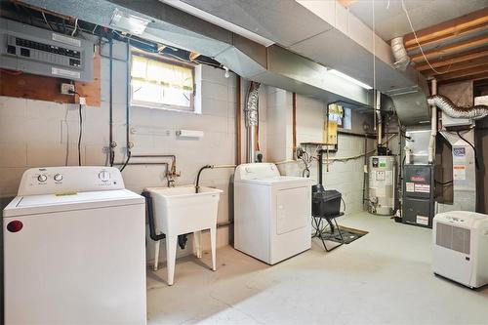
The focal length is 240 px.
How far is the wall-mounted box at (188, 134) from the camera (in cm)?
287.5
